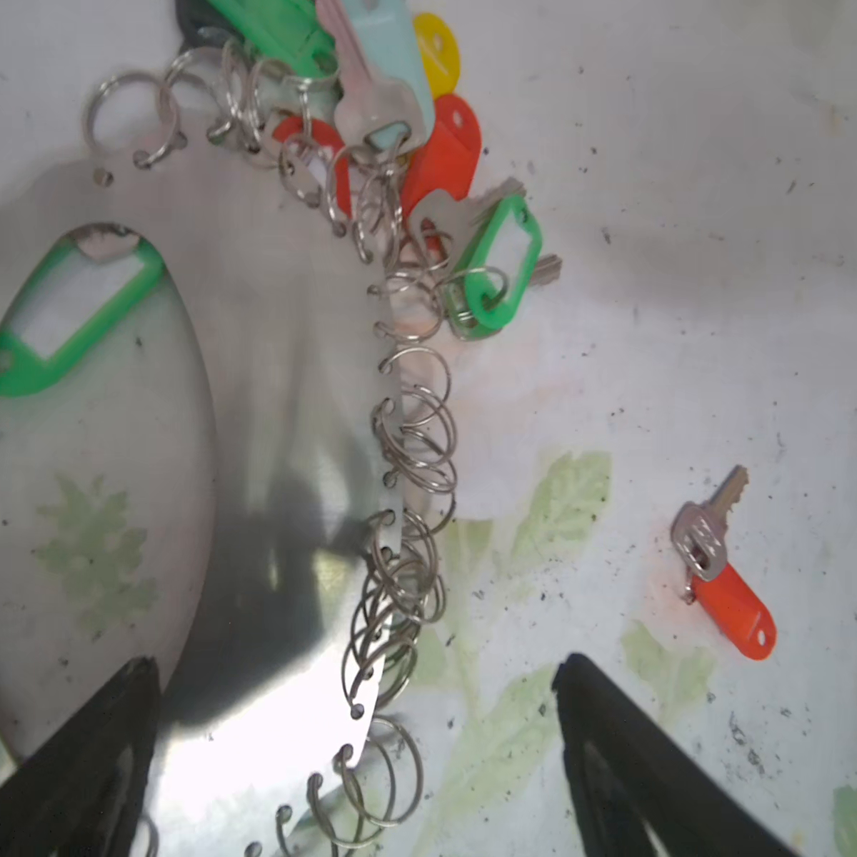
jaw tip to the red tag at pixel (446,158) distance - 14.1 cm
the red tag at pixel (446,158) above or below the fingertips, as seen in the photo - above
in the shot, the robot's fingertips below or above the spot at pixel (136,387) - below
